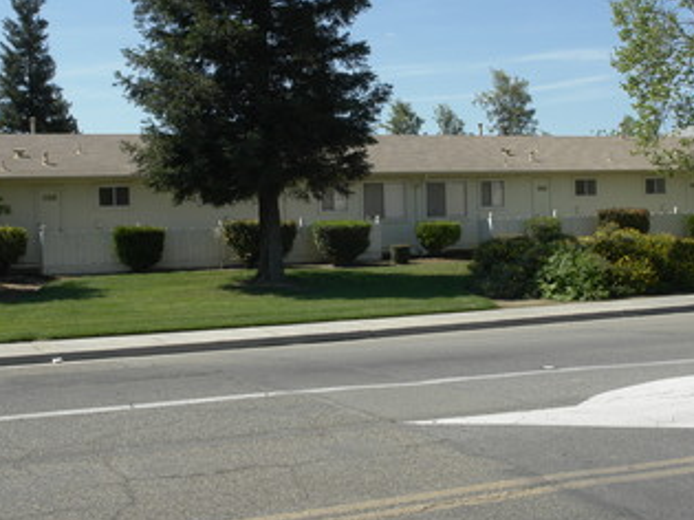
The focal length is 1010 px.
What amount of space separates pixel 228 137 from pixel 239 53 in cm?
183

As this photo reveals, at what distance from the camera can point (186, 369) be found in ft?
39.0

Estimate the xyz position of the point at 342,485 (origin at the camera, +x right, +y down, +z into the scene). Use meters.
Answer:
(-0.03, 1.41, 6.39)

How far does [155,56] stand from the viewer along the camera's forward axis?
2176cm

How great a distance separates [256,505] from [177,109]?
1598 cm

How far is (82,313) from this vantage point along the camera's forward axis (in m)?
17.7

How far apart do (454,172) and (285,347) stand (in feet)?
63.5

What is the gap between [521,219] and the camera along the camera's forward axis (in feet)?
106

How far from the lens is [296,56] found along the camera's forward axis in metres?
21.6

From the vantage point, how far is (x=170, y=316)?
16888 mm

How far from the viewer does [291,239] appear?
92.3 feet

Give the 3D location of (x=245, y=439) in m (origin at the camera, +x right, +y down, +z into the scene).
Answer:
(-0.77, 1.36, 7.78)

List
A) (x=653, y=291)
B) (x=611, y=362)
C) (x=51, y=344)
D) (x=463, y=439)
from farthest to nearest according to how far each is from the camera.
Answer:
(x=653, y=291)
(x=51, y=344)
(x=611, y=362)
(x=463, y=439)

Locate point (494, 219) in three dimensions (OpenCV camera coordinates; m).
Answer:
(4.69, -1.30, 31.86)

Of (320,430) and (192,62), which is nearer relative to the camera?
(320,430)

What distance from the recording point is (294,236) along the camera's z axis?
2838 cm

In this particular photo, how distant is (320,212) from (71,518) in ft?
83.3

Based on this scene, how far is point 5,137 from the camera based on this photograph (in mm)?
32188

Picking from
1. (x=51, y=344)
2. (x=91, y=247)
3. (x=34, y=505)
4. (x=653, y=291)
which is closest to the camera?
(x=34, y=505)

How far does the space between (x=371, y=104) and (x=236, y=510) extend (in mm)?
17382

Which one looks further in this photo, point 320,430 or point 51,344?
point 51,344

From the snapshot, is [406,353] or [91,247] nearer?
[406,353]

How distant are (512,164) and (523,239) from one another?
1242cm
